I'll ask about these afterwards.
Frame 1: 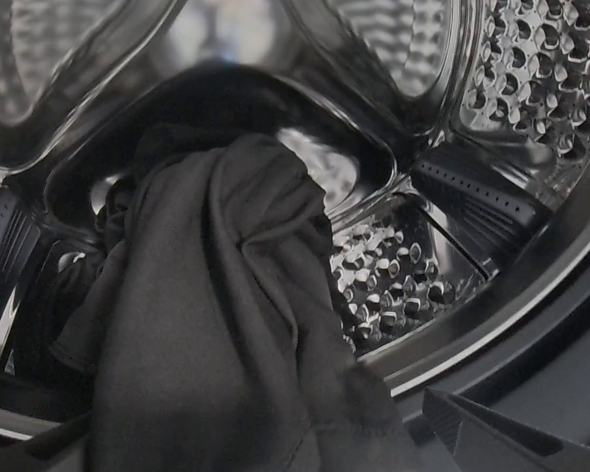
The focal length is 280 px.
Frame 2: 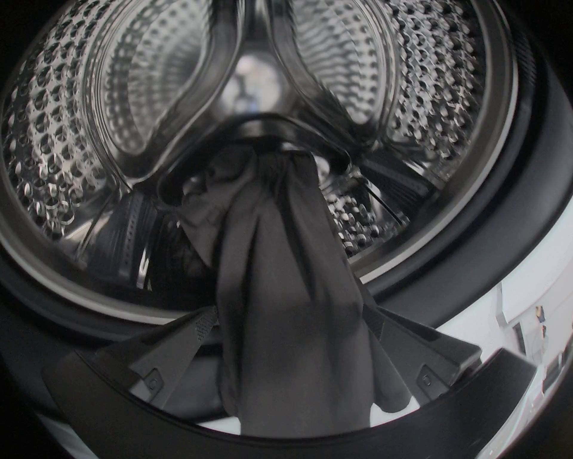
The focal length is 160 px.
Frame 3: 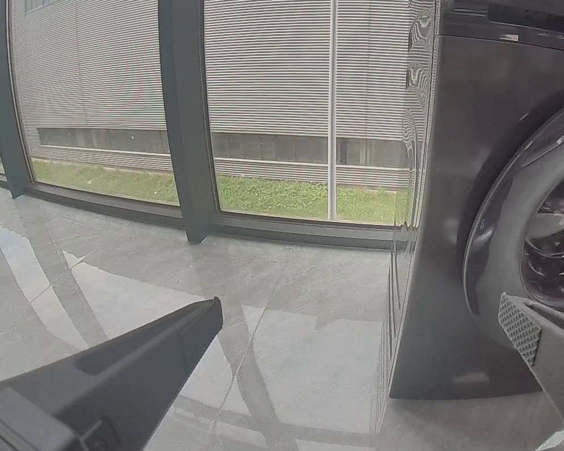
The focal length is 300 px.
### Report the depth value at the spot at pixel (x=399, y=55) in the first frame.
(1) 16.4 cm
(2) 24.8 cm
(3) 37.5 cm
(2)

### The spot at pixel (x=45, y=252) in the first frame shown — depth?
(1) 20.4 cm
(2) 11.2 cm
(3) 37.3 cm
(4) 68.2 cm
(1)

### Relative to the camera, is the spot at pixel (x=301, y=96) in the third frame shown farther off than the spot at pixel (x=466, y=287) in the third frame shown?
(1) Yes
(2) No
(1)

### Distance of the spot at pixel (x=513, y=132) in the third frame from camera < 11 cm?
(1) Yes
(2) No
(2)

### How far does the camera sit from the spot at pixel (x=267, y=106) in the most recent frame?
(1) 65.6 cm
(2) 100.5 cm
(2)

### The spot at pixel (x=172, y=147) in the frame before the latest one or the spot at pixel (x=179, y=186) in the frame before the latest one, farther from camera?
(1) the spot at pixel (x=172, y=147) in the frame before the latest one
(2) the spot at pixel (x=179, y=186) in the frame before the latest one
(2)

